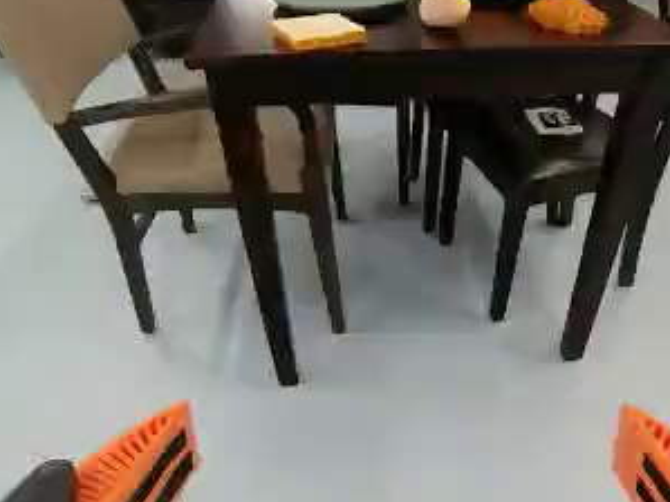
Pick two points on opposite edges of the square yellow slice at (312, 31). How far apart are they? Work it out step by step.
Real size ≈ 13.4 cm
Endpoints: (272, 35), (363, 28)
Apparent size = √((363 - 272)² + (35 - 28)²) = 91 px
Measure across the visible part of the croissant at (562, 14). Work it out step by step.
Real size ≈ 12.8 cm
Endpoints: (525, 14), (606, 14)
Apparent size = 606 - 525 = 81 px
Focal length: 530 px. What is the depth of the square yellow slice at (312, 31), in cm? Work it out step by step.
Depth = focal length · real size / apparent size = 530 · 13.4 / 91 = 78.0 cm
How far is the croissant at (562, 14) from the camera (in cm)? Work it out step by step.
Depth = focal length · real size / apparent size = 530 · 12.8 / 81 = 83.8 cm
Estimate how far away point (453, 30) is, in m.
0.847
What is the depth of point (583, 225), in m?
1.744
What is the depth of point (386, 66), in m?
0.785
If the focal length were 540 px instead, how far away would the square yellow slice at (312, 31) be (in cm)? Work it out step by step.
Depth = focal length · real size / apparent size = 540 · 13.4 / 91 = 79.5 cm
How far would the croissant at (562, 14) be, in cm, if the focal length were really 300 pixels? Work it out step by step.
Depth = focal length · real size / apparent size = 300 · 12.8 / 81 = 47.4 cm
